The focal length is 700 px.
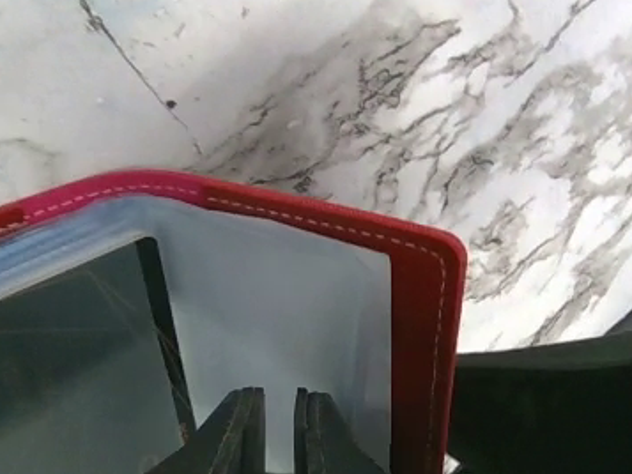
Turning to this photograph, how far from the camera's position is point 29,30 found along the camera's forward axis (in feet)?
0.446

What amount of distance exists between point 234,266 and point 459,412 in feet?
0.259

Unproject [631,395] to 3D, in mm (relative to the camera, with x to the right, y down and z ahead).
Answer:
(74, 37, 159)

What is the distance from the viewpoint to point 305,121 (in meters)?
0.187

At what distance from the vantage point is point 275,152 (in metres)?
0.185

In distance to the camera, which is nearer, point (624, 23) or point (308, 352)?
point (308, 352)

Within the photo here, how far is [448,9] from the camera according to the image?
0.675ft

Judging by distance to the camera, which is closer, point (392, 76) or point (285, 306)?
point (285, 306)

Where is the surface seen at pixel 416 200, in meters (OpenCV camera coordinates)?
(0.033, -0.011, 0.229)

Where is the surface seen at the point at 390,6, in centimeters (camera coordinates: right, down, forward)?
(2.0, -6.0, 19.1)

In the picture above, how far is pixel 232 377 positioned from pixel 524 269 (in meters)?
0.166

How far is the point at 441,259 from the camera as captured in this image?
4.90 inches

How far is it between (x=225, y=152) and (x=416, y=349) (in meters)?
0.072

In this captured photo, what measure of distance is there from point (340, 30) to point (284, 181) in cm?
4.1

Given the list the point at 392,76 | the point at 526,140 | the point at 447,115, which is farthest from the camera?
the point at 526,140

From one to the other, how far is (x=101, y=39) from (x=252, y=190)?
0.043 meters

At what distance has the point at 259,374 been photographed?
0.159 meters

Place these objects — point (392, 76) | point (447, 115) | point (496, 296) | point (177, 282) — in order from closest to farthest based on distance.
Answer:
point (177, 282), point (392, 76), point (447, 115), point (496, 296)

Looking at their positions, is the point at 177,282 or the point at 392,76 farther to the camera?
the point at 392,76

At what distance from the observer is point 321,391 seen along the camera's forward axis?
0.149m

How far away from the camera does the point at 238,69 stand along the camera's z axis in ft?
0.553

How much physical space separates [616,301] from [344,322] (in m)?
0.276

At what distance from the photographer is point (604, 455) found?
168 millimetres
